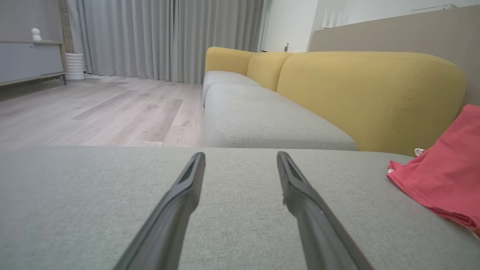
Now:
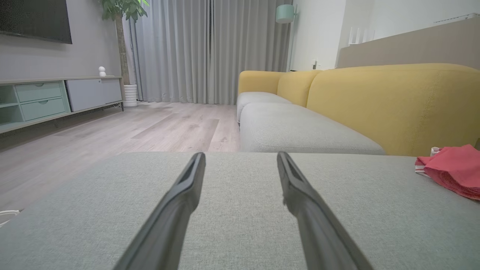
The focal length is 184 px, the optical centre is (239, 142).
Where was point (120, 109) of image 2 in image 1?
[62, 83]
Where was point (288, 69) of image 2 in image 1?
[259, 49]
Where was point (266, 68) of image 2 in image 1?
[236, 45]
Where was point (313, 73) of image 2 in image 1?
[285, 55]
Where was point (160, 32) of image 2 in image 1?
out of view
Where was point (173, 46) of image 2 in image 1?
[129, 10]
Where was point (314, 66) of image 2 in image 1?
[286, 49]
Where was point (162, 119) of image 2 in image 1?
[115, 96]
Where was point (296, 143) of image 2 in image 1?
[266, 134]
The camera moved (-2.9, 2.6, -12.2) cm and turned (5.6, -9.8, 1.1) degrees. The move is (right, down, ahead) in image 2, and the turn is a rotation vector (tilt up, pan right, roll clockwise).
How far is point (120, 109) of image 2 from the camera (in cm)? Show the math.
Same point in image 1: (62, 83)
Lens distortion: too large to triangulate
Depth ≈ 278.1 cm
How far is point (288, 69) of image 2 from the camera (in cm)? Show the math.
Same point in image 1: (259, 49)
Lens distortion: small
With the camera's turn undone = (259, 49) rotated by (-5.6, 9.8, -1.1) degrees = (289, 67)
Shift in y = 67 - 69 = -2 px, too small to triangulate
Depth ≈ 338.1 cm
